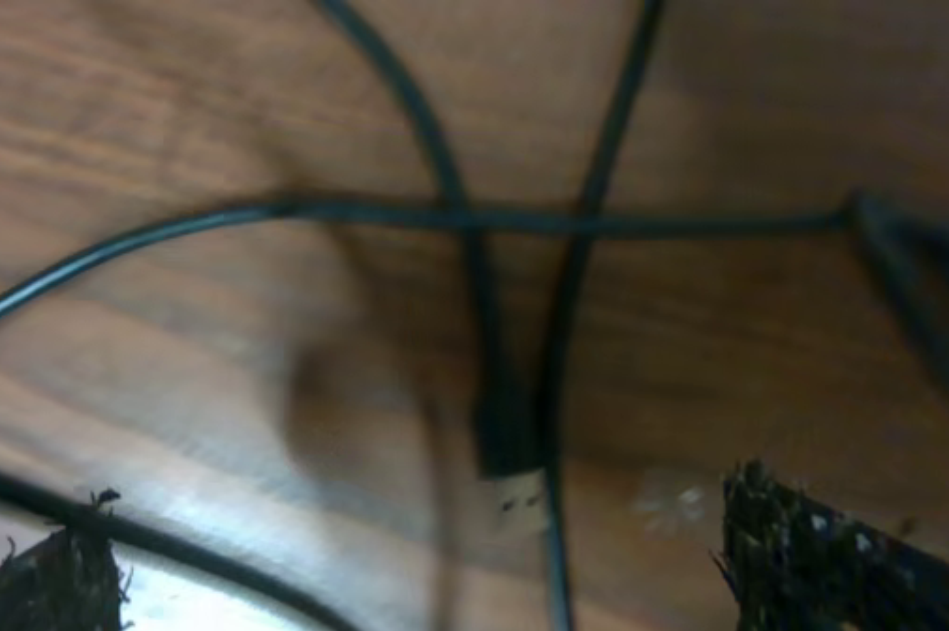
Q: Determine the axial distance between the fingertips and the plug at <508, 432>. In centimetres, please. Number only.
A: 4.8
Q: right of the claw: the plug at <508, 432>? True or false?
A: True
